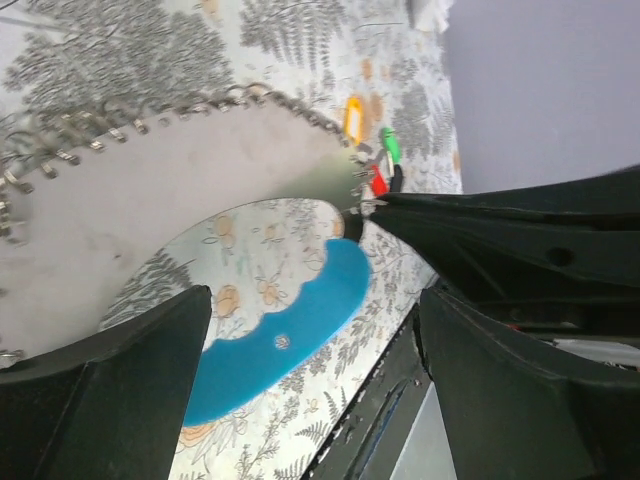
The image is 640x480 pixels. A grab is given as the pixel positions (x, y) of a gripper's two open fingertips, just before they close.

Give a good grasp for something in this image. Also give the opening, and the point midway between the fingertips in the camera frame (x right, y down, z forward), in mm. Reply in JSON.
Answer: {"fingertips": [[276, 227], [316, 366]], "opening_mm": 77, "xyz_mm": [-12, 28, 190]}

